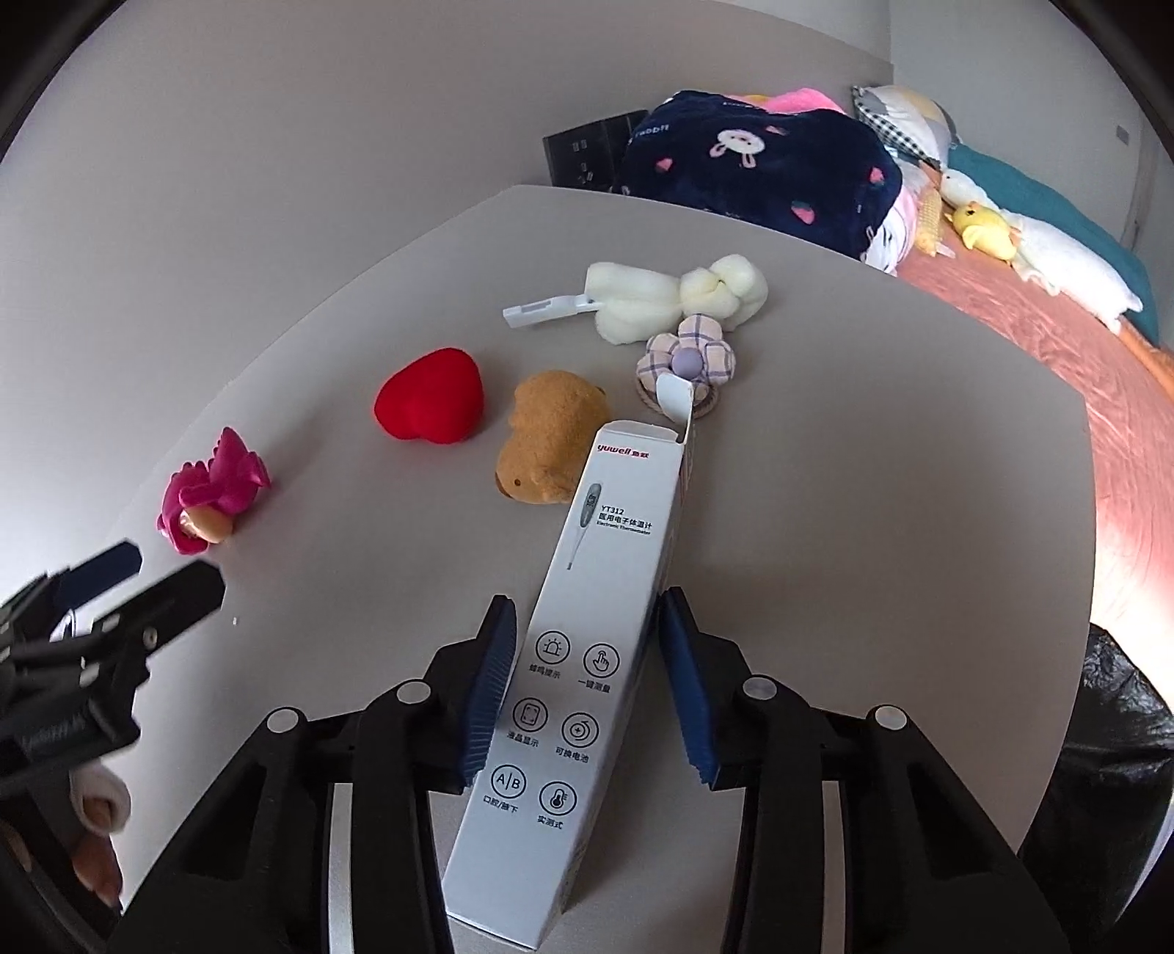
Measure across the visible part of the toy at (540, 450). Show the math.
Actual span ≈ 4.6 cm
Endpoints: (516, 499), (578, 376)
Span in the image = √((578 - 516)² + (499 - 376)²) = 138 px
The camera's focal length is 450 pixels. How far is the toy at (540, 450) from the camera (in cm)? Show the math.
Distance from the camera = focal length × actual span / span in the image = 450 × 4.6 / 138 = 15.0 cm
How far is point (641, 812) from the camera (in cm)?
9.7
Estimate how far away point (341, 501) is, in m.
0.169
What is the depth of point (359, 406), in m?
0.200
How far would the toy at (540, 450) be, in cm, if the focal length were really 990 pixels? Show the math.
Distance from the camera = focal length × actual span / span in the image = 990 × 4.6 / 138 = 33.0 cm
